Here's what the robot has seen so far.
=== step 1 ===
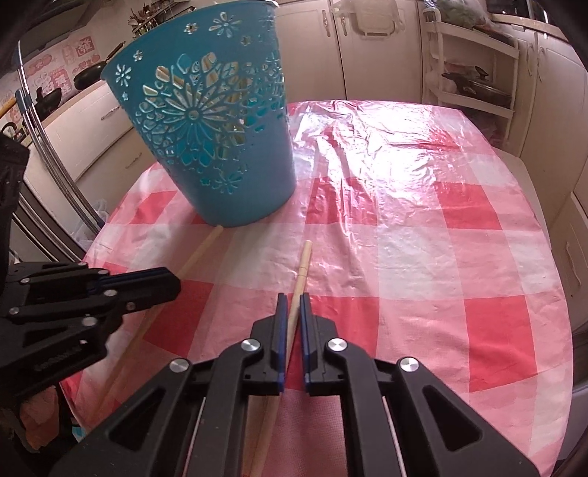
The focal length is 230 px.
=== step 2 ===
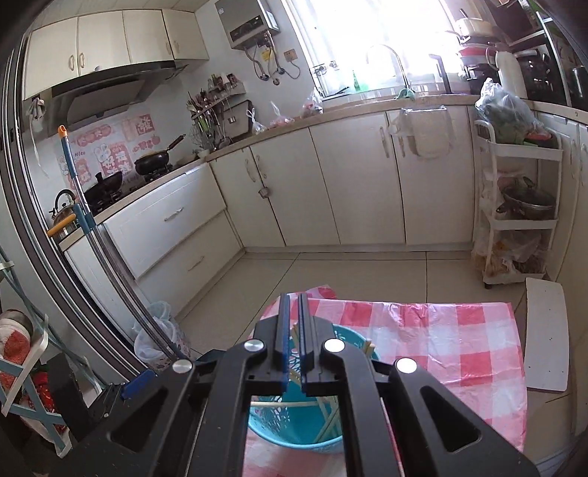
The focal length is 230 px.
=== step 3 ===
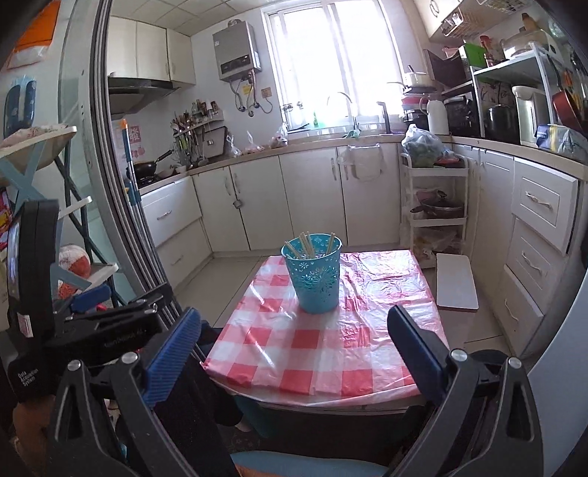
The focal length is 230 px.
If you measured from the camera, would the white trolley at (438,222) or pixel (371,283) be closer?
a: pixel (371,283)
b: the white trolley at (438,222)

a

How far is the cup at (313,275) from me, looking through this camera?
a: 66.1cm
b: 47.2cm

b

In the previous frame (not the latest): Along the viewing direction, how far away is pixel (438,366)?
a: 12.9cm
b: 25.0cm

b

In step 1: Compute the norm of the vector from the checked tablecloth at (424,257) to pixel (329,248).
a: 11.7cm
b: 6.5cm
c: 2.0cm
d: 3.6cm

b

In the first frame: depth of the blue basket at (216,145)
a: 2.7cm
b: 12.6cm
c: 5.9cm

b

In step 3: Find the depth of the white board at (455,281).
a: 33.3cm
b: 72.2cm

b

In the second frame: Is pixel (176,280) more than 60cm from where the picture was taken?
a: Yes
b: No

a

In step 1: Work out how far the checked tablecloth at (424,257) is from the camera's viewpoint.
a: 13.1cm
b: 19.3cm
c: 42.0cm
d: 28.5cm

a

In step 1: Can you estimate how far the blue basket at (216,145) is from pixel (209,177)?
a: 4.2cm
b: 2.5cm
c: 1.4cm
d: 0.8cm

b

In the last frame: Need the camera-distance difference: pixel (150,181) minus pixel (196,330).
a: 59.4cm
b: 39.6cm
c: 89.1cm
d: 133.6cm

d

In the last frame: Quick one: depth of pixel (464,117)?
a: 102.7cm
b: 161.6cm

a

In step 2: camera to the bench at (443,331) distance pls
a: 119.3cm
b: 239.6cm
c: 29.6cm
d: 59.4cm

c

